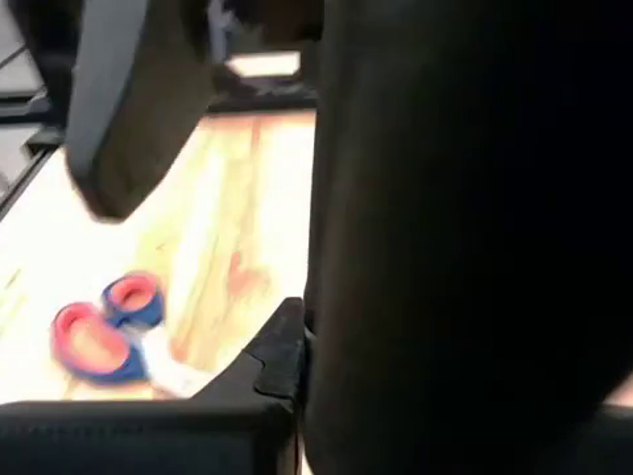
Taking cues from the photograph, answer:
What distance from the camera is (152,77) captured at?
6.7 centimetres

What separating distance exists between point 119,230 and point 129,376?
0.154 meters

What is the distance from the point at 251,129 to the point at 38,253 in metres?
0.259

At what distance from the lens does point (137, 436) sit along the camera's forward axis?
0.110 ft

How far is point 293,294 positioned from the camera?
0.314 metres

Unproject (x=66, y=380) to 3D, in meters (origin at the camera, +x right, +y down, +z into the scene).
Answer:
(-0.162, 0.093, 0.262)

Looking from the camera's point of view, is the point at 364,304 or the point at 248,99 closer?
the point at 364,304

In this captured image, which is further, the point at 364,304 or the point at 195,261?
the point at 195,261

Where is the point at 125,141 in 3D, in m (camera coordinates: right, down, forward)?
(-0.027, -0.014, 0.059)

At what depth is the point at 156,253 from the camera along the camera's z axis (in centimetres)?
34.6

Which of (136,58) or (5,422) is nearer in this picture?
(5,422)

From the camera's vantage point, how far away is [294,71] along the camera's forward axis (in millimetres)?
577

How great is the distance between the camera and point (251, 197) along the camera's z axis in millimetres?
400

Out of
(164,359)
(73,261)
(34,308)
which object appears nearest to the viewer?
(164,359)

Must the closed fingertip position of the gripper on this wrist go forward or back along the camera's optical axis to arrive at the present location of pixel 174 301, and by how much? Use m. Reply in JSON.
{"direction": "forward", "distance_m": 0.199}

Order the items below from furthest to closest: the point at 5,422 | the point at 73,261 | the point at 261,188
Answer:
1. the point at 261,188
2. the point at 73,261
3. the point at 5,422

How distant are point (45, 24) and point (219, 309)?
381 mm

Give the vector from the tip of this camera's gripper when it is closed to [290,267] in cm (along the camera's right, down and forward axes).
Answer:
(-2.3, 0.4, 22.4)

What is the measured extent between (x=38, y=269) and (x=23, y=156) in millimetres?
226

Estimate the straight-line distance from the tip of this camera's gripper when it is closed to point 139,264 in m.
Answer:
0.271

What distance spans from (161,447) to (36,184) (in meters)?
0.485

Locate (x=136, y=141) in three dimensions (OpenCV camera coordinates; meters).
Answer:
(-0.027, -0.015, 0.063)

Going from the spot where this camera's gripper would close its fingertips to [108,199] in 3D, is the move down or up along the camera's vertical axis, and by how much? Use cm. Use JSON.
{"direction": "up", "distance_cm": 2.4}

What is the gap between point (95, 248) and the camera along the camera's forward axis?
35.1 cm

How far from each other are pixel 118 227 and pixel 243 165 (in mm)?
140

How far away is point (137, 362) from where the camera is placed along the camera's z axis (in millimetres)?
265

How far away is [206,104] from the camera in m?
0.104
